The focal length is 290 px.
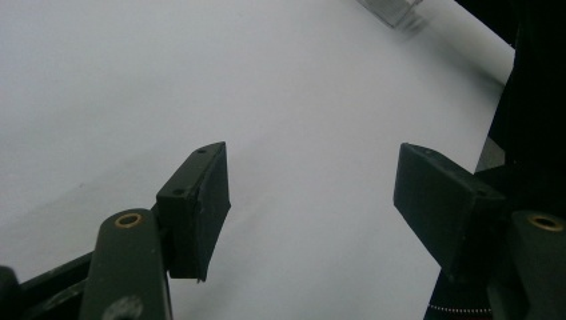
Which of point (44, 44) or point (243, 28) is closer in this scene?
point (44, 44)

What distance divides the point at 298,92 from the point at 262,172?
82mm

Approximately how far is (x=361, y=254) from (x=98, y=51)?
0.21 m

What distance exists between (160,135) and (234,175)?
49mm

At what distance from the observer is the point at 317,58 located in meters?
0.26

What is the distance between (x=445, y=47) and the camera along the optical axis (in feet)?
1.24

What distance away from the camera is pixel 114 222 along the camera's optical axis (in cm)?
6.8

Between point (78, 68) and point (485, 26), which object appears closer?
point (78, 68)

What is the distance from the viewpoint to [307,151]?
0.676ft

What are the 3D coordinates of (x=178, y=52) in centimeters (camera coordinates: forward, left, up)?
(20.5, 7.4, 7.6)

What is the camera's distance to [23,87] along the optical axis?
15.3cm

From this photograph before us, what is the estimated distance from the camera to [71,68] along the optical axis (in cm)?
16.8

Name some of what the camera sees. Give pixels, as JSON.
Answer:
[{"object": "clear rack", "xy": [393, 7]}]

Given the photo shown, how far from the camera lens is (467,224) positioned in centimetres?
7.4

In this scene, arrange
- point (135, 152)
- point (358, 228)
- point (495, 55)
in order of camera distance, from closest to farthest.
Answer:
1. point (135, 152)
2. point (358, 228)
3. point (495, 55)

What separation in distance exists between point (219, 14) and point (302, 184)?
162mm

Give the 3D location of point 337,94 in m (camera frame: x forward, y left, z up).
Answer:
(0.249, -0.046, 0.057)

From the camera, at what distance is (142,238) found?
62 millimetres
